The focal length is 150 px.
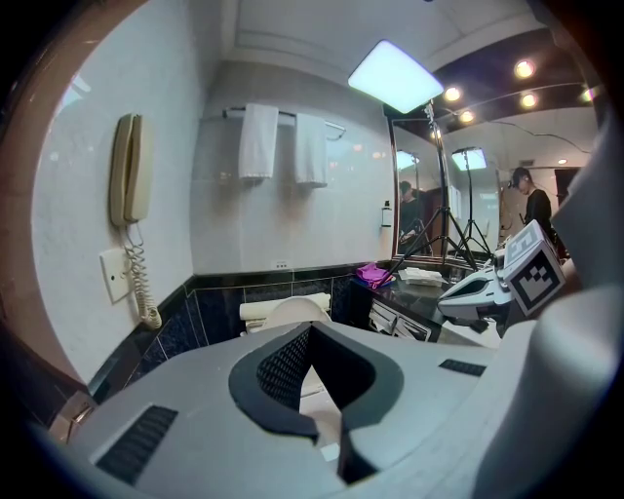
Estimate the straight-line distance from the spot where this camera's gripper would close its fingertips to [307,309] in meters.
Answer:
0.479

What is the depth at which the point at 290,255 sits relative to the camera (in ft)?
2.282

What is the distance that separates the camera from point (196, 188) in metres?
0.511

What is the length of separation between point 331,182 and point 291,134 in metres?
0.316

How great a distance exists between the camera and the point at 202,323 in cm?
57.4

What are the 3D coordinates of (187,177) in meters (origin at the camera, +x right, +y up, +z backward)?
(-0.492, 0.283, -0.465)

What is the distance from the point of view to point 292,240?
68.9cm

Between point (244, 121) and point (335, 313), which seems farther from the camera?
point (335, 313)

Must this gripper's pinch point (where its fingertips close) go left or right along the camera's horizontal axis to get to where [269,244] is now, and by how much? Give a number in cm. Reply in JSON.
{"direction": "left", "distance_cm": 18.6}

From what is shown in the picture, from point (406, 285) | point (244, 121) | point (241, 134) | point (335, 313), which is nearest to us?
point (244, 121)

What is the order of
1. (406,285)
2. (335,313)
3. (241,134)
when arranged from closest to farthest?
(241,134), (406,285), (335,313)

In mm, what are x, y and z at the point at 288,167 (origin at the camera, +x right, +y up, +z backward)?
(-97, 376, -635)

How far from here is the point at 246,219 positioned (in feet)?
1.983

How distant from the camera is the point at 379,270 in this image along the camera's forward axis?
81.8 cm

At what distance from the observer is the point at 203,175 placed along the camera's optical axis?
0.513 metres

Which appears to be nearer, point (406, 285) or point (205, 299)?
point (205, 299)

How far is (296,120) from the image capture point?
1.788 ft

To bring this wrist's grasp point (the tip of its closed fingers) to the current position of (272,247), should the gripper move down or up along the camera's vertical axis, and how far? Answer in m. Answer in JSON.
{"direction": "up", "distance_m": 0.055}

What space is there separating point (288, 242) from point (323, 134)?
21.03 inches

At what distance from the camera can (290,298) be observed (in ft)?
1.725

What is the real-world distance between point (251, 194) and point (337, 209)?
0.435 meters

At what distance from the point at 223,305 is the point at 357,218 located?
82.8cm

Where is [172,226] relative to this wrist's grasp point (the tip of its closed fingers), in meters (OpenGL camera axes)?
(-0.464, 0.123, -0.275)

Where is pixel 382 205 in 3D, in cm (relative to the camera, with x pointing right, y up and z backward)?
(47.3, 27.1, -86.7)

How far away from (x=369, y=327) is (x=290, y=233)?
0.645 meters

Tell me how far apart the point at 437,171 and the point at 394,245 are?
1041mm

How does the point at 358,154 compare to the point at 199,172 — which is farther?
the point at 358,154
